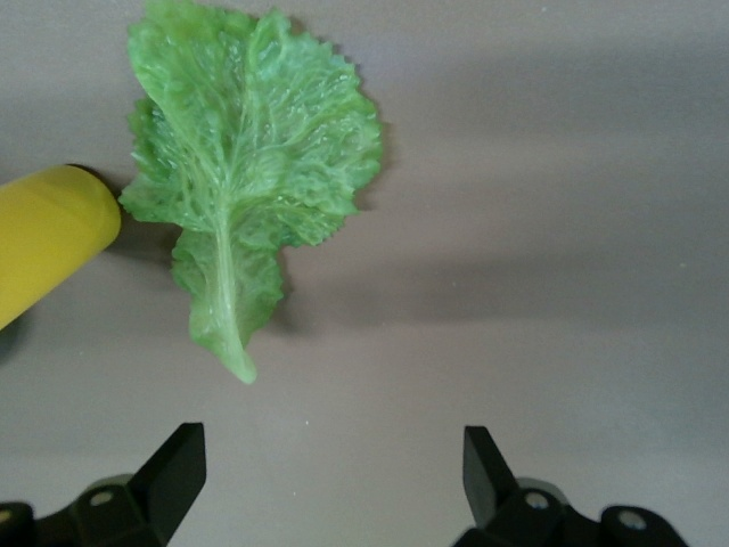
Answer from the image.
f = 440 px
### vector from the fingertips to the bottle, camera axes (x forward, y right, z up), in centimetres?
(3.1, -12.7, 8.7)

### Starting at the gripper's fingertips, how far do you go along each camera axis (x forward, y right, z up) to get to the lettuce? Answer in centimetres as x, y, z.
(2.8, -3.9, 12.5)

